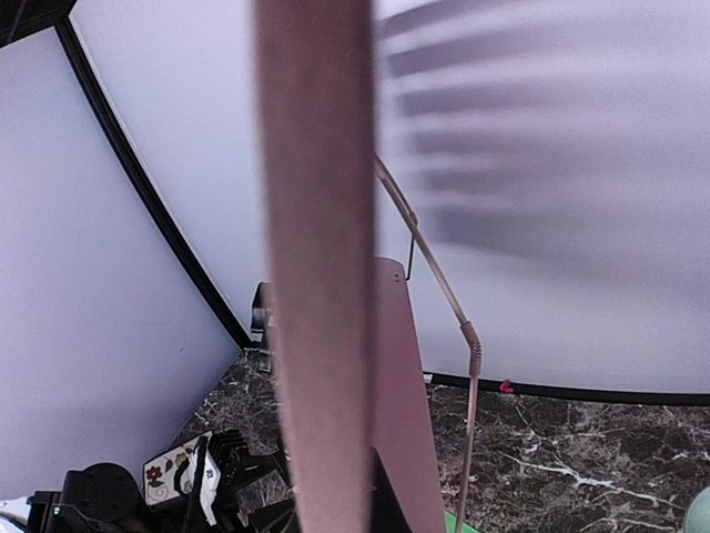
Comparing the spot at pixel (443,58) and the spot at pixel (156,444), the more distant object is the spot at pixel (156,444).
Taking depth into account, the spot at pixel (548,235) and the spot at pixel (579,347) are 215 millimeters apart.
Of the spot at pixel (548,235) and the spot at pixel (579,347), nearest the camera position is the spot at pixel (548,235).
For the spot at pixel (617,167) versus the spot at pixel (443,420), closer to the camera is the spot at pixel (617,167).
